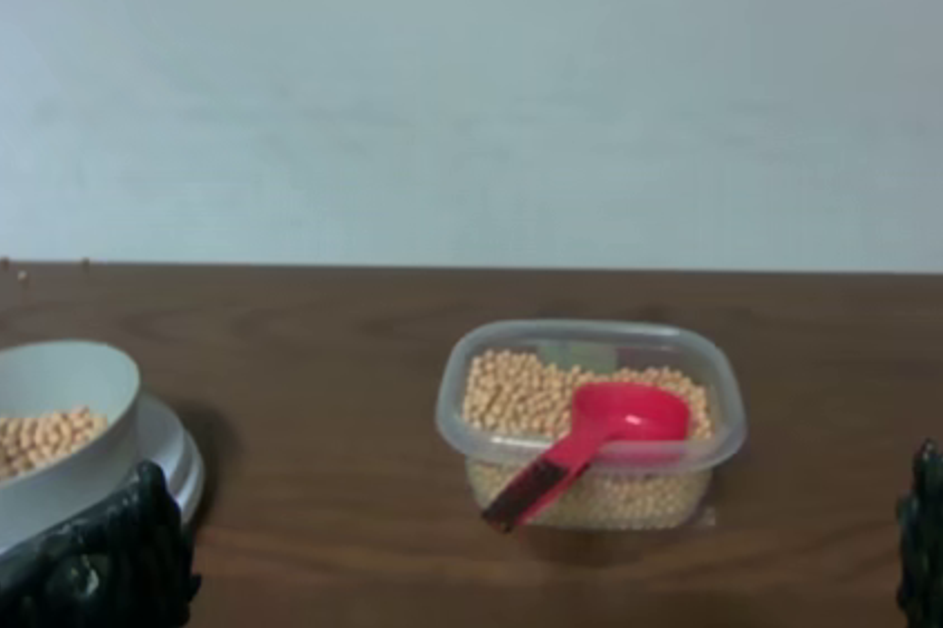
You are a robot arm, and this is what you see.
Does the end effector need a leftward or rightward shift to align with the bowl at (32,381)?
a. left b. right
a. left
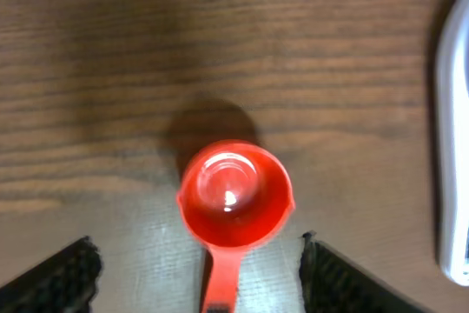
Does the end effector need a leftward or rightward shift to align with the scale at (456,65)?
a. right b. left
a. right
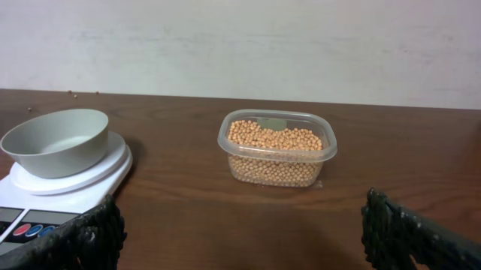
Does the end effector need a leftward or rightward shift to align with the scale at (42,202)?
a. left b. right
a. left
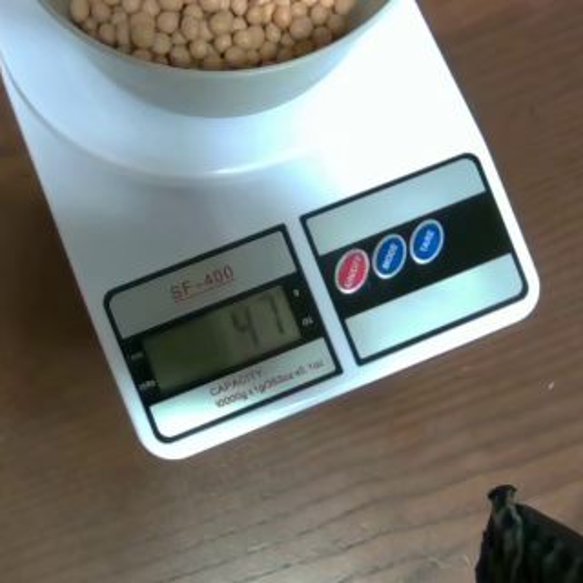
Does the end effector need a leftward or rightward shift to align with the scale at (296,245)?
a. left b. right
b. right
